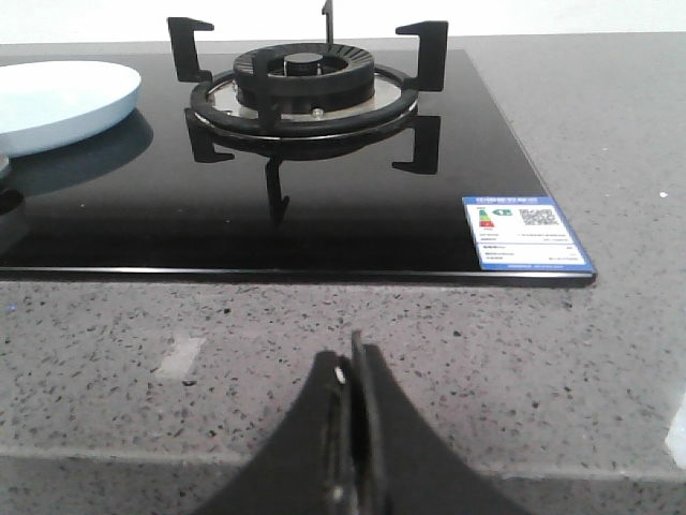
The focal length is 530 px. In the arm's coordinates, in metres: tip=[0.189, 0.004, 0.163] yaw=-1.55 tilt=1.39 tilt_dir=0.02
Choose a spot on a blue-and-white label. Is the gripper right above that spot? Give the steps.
Blue-and-white label: pixel (520, 233)
Spot straight below the gripper: below the picture
Gap right in the picture ≈ 0.080 m
Gap up in the picture ≈ 0.131 m
Picture right, in the arm's axes = (cos(yaw), sin(yaw)) = (cos(-1.55), sin(-1.55)) = (0.021, -1.000)
Picture up, in the arm's axes = (-sin(yaw), cos(yaw)) = (1.000, 0.021)
Move = gap right * picture right + gap up * picture up = 0.080 * (0.021, -1.000) + 0.131 * (1.000, 0.021) = (0.133, -0.077) m
Target = tip + move = (0.189, 0.004) + (0.133, -0.077) = (0.322, -0.073) m
Length of the move = sqrt(0.133^2 + (-0.077)^2) = 0.154 m
Lined up (within 0.02 m)? 0.154 >= 0.02, so no
